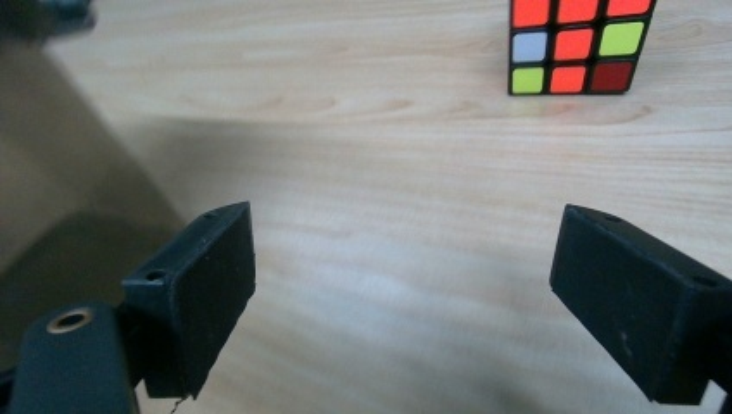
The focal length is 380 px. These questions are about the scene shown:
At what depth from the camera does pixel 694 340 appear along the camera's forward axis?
0.06 metres

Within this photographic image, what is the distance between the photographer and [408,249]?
15.8 centimetres

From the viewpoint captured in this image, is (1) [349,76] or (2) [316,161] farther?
(1) [349,76]

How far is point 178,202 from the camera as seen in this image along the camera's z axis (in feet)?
0.70

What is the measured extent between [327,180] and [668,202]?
0.15 meters

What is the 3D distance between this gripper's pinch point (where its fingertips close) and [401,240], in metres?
0.05

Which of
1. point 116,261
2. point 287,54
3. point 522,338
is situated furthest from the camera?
point 287,54

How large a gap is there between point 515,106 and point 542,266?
0.10 metres

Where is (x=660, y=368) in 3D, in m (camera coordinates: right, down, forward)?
(0.052, 0.029, 0.066)

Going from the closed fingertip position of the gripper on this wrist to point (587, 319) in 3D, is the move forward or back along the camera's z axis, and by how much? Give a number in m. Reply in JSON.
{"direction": "back", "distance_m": 0.029}

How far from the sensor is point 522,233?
0.15m

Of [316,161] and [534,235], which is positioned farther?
[316,161]

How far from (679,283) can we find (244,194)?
0.19 m

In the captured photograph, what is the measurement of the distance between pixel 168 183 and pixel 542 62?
22.0 cm

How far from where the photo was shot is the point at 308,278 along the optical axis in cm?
16.1

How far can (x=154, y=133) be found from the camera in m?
0.27

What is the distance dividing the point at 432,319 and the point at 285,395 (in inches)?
2.32

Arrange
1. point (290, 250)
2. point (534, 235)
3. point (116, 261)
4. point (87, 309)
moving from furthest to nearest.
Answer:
point (116, 261)
point (290, 250)
point (534, 235)
point (87, 309)

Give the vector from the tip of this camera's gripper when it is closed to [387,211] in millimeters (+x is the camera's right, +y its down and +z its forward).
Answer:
(1, -4, 62)

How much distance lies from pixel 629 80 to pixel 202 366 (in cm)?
21.0

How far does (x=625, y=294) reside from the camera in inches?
2.89

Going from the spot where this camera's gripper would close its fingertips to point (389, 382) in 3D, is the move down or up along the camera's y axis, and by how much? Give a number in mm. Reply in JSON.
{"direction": "down", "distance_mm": 53}

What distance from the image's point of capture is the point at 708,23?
0.20 meters

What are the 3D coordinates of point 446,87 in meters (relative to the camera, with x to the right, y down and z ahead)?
(0.048, -0.071, 0.222)

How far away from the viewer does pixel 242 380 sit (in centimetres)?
14.0

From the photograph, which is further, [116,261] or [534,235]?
[116,261]

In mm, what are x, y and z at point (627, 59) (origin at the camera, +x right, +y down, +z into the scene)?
(120, -68, 171)
